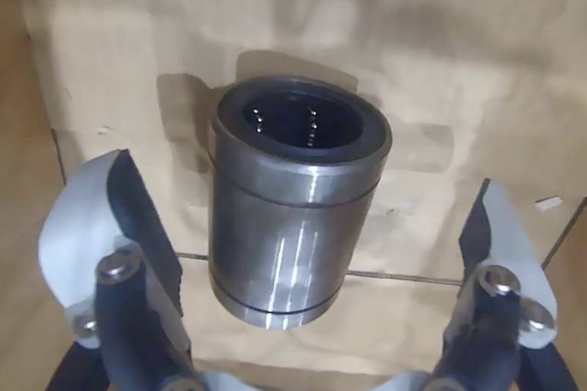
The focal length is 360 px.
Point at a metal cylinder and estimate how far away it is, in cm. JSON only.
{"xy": [297, 153], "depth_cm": 8.5}
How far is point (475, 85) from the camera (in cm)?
12.5
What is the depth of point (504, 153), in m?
0.14
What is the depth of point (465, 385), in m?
0.07
